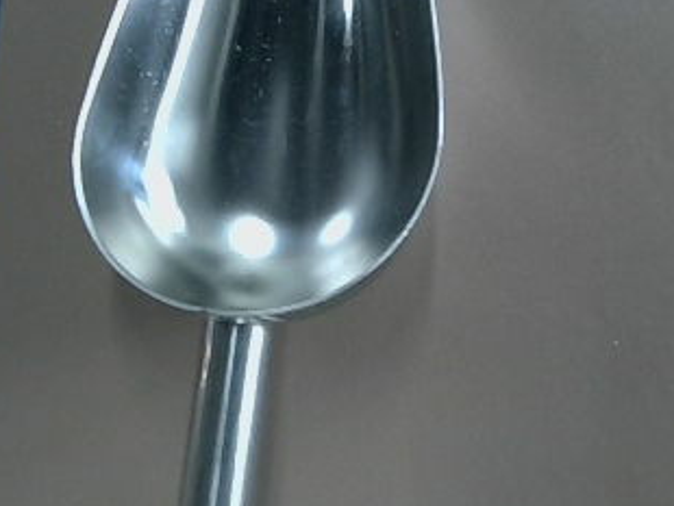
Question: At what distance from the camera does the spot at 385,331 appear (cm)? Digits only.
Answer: 29.4

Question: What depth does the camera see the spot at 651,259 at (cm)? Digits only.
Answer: 28.0

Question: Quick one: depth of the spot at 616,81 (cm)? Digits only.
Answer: 28.3

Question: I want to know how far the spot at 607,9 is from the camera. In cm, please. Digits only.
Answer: 28.4

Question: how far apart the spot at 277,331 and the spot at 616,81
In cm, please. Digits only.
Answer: 12.2

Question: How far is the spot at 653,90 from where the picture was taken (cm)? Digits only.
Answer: 28.1

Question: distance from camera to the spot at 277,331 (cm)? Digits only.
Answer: 30.1

